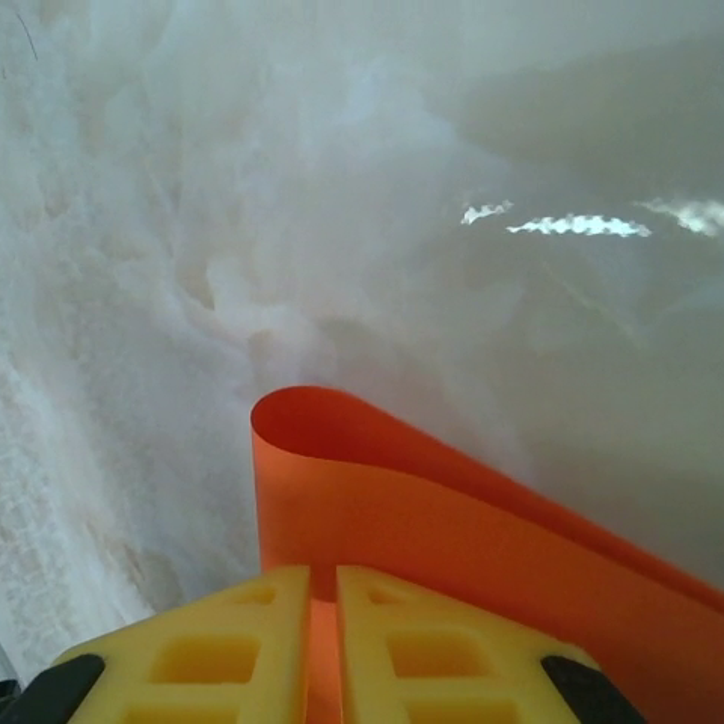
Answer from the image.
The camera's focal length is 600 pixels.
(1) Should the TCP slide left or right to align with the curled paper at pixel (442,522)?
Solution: From what I can see, right.
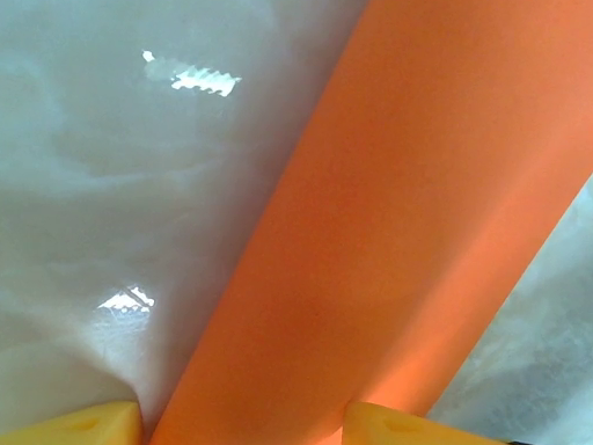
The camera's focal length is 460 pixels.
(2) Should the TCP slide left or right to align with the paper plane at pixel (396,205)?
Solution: From what I can see, right.
